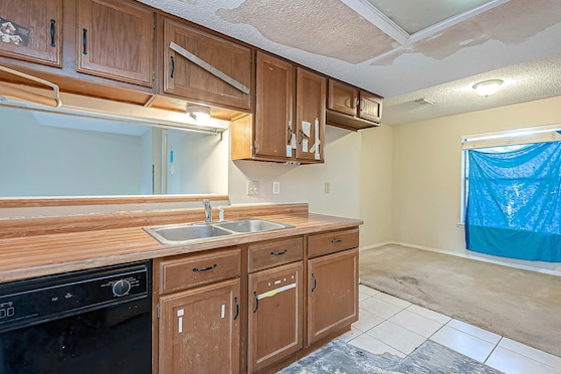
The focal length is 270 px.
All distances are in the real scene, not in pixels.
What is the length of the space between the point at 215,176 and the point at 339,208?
5.00 feet

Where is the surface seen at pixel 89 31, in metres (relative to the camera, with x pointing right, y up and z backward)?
(-0.93, 0.75, -1.27)

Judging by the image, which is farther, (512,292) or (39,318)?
(512,292)

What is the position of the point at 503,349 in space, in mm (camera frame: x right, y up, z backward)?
(1656, -1210, -2121)

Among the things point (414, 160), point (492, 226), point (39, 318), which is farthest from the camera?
point (414, 160)

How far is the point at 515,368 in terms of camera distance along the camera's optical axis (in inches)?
75.2

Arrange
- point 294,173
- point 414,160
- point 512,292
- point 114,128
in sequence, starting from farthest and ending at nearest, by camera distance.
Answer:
point 414,160
point 512,292
point 294,173
point 114,128

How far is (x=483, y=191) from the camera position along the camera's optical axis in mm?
4362

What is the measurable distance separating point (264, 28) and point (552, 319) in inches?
137

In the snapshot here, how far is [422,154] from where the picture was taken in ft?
16.7

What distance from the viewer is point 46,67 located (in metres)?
1.19

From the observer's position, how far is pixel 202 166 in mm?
2427

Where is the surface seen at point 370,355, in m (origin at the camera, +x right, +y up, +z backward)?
(0.64, -1.21, -2.00)

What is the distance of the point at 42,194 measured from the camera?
5.63 feet

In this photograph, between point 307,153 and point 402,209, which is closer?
point 307,153

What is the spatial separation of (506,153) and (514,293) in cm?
204

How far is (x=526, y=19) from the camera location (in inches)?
64.0

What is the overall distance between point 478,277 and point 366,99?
282 centimetres

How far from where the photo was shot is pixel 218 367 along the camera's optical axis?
146 cm

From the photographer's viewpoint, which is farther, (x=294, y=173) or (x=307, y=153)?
(x=294, y=173)

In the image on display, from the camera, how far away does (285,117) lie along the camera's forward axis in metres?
2.08

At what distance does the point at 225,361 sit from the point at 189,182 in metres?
1.52

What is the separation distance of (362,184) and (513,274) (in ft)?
7.72
